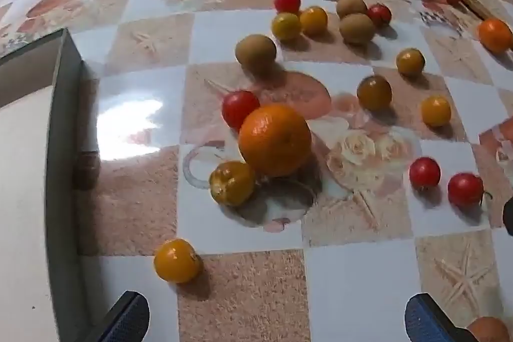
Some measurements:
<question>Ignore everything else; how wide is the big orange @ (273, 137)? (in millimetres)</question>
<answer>36 millimetres</answer>
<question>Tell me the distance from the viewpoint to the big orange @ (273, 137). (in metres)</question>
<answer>0.144 metres</answer>
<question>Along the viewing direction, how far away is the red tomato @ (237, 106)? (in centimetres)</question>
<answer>16.4 centimetres</answer>
